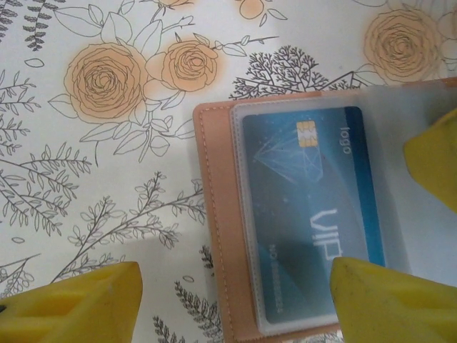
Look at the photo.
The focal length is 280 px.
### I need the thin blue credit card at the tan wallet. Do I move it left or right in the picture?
left

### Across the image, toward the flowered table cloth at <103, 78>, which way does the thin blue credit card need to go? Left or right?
left

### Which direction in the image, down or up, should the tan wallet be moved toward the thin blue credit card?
down

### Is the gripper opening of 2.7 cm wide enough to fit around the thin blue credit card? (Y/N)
N

